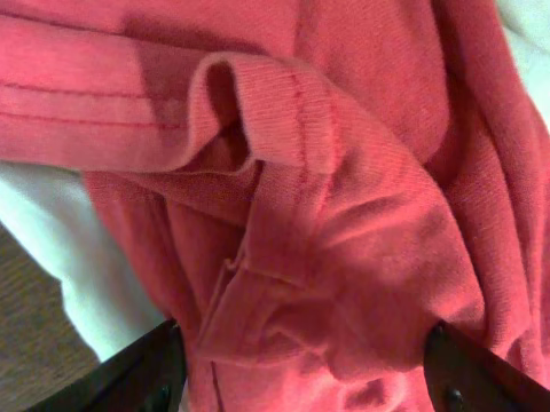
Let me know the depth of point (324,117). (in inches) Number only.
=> 3.0
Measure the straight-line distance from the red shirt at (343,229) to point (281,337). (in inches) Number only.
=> 1.3
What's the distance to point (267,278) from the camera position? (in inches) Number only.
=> 3.6
